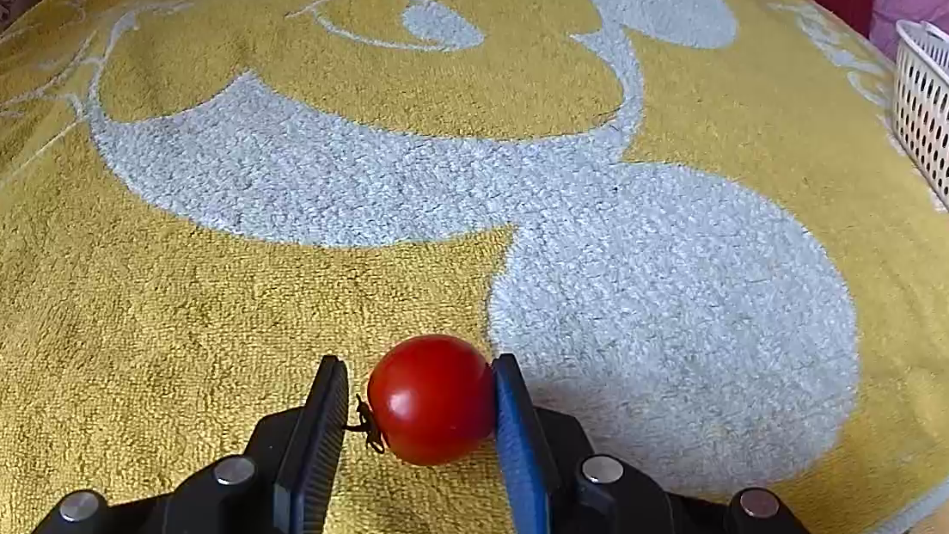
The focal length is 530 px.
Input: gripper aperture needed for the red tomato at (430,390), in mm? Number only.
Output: 26
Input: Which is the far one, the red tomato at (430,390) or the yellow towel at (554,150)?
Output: yellow towel
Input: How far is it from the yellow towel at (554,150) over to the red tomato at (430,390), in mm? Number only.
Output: 144
